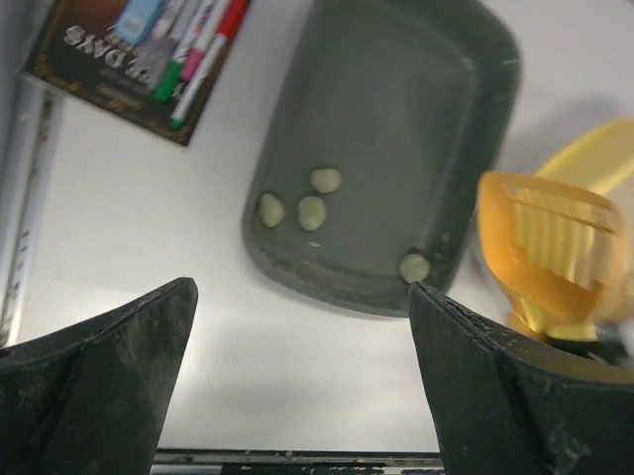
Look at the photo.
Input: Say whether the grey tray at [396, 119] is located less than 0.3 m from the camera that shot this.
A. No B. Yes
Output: A
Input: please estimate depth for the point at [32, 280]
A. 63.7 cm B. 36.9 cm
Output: B
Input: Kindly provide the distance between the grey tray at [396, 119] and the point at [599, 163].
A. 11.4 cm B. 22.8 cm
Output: B
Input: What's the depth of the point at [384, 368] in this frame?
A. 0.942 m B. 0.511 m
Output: B
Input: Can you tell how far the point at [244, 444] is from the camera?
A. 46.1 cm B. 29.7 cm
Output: A
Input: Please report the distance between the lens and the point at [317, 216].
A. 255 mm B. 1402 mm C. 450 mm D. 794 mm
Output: C
